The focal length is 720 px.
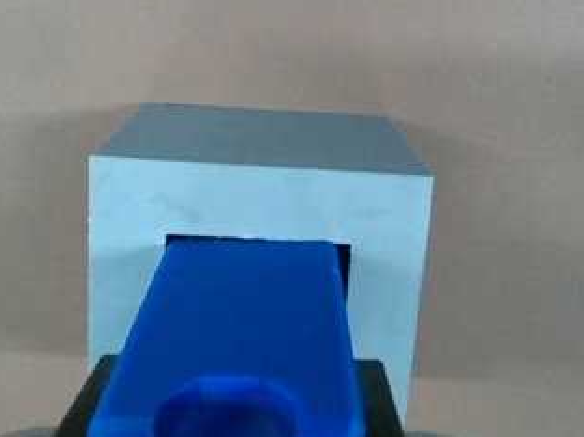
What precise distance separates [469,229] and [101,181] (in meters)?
0.150

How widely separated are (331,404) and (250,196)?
0.236 ft

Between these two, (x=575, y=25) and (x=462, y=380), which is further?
(x=462, y=380)

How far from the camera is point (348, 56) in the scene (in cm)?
25.4

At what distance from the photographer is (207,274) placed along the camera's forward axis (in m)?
0.173

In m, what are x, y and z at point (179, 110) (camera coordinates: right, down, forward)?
(-0.040, -0.038, 0.250)

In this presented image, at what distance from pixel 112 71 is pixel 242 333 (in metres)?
0.140

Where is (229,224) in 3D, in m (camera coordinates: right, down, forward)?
(-0.016, 0.001, 0.190)

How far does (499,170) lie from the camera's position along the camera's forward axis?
0.271m

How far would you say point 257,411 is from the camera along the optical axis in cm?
13.7

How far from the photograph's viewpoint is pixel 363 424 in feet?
0.413

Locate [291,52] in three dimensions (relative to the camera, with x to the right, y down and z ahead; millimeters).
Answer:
(0, -60, 253)

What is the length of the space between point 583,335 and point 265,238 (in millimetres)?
167

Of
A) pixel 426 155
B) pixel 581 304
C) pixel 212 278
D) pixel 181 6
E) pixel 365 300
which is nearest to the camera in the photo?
pixel 212 278

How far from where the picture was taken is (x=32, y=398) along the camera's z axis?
29.7cm

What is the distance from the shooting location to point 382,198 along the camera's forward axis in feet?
0.622

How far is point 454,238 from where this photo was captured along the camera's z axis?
10.99 inches

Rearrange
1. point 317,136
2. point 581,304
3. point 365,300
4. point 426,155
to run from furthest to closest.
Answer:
point 581,304 → point 426,155 → point 317,136 → point 365,300

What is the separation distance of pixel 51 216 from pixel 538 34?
0.632ft

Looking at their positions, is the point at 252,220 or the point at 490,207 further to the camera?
the point at 490,207

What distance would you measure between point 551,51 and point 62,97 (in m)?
0.179

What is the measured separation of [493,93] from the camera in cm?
26.1

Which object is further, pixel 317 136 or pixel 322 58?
pixel 322 58
